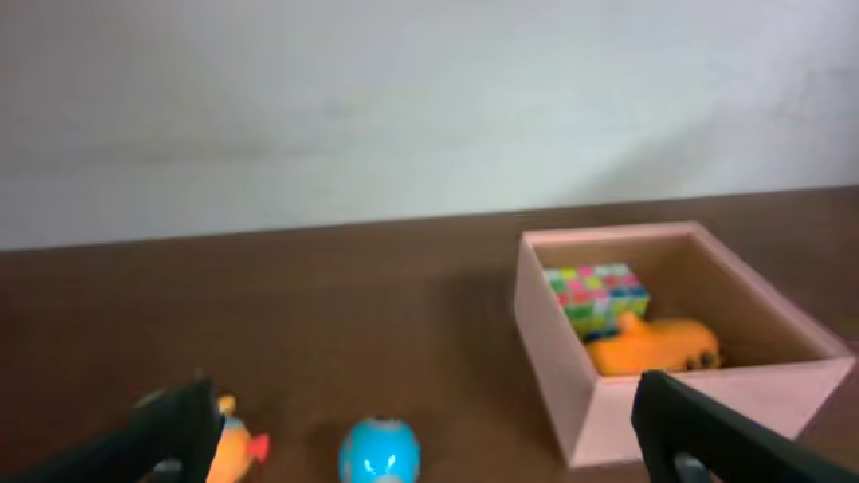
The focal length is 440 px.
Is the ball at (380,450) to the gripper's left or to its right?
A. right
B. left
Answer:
B.
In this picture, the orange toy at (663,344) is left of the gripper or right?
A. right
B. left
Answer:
A.
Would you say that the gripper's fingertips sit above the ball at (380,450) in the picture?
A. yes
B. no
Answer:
A.
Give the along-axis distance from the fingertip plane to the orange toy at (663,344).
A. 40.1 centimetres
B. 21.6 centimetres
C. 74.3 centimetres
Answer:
B.
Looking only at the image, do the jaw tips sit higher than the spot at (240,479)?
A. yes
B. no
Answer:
A.
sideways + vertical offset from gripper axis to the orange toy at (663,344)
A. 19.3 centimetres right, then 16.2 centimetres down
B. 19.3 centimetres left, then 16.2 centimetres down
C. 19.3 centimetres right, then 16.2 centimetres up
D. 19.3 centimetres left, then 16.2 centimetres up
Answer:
A.
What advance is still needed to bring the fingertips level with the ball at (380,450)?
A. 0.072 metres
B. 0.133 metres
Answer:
B.
